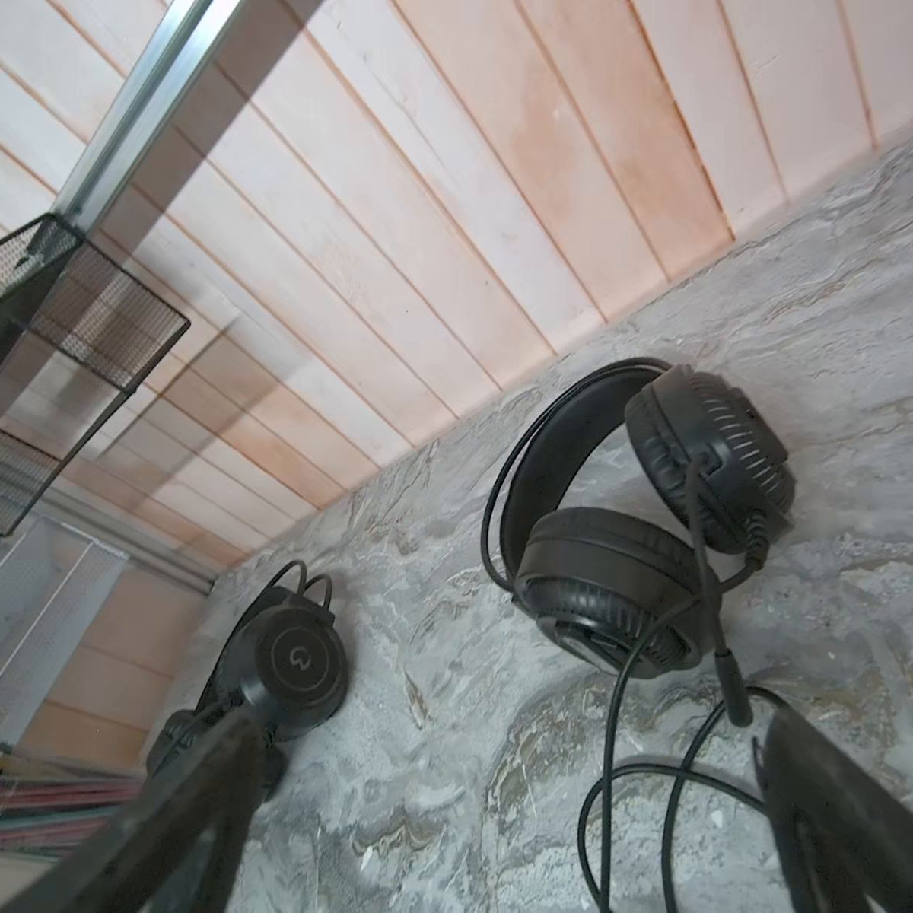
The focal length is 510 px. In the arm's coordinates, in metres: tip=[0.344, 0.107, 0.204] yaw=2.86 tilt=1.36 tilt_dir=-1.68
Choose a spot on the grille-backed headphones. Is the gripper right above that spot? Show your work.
Grille-backed headphones: at (596, 568)
Going straight down, the gripper lands at: (819, 894)
Error right in the image: about -0.024 m
Error up in the image: about 0.098 m
Image right, in the arm's axes = (cos(yaw), sin(yaw)) = (cos(2.86), sin(2.86)) = (-0.961, 0.278)
Image up, in the arm's axes = (-sin(yaw), cos(yaw)) = (-0.278, -0.961)
Move = error right * image right + error up * image up = -0.024 * (-0.961, 0.278) + 0.098 * (-0.278, -0.961) = (-0.004, -0.101) m
Goal = tip + move = (0.344, 0.107) + (-0.004, -0.101) = (0.340, 0.006) m
Length of the move = sqrt((-0.004)^2 + (-0.101)^2) = 0.101 m
Lined up (within 0.02 m)? 0.101 >= 0.02, so no
